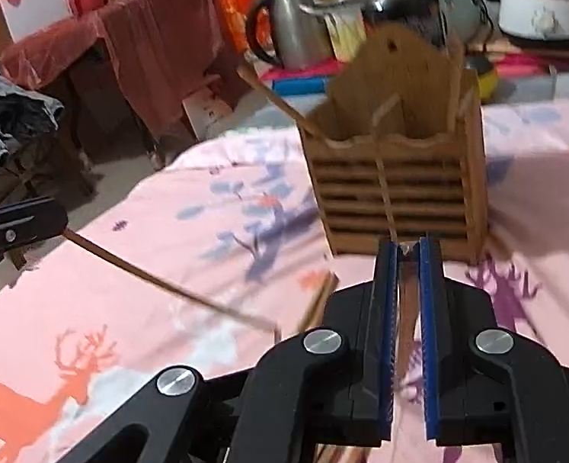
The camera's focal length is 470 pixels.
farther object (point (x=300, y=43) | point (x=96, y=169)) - Point (x=96, y=169)
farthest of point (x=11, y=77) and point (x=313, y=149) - Point (x=11, y=77)
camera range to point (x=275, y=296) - 0.42 m
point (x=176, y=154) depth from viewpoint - 2.15 m
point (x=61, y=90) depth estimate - 2.09 m
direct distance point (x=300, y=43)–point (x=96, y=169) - 1.67 m
